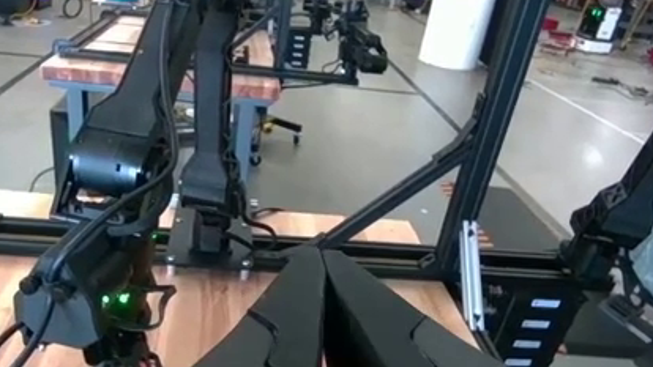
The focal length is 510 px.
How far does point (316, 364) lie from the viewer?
63 millimetres

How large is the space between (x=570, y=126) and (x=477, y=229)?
445.0cm

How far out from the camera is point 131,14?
2235 millimetres

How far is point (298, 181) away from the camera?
2.982 m

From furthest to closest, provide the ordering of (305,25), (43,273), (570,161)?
1. (570,161)
2. (305,25)
3. (43,273)

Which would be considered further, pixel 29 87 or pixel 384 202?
pixel 29 87

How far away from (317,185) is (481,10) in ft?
11.201

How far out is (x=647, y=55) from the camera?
19.127ft

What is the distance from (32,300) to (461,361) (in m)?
0.391

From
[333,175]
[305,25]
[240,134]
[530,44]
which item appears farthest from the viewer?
[333,175]

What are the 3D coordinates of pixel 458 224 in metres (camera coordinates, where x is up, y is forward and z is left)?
(-0.059, 0.762, -0.187)

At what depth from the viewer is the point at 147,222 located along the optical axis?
0.380m

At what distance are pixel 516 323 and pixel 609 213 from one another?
8.66 inches

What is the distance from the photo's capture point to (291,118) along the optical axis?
12.746ft

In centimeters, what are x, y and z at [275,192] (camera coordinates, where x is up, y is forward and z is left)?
(-5.2, 281.5, 29.0)

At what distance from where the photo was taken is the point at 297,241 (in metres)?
0.802

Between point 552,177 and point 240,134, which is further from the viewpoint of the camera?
point 552,177

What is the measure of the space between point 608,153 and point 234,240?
423.9 centimetres

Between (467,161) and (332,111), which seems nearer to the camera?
(467,161)

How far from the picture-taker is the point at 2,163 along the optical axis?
8.636 ft

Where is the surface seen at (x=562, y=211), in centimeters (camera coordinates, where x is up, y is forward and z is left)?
(-17.0, 318.2, -138.1)

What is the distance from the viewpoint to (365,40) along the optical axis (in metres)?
1.645

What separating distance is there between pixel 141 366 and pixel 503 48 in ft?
1.825
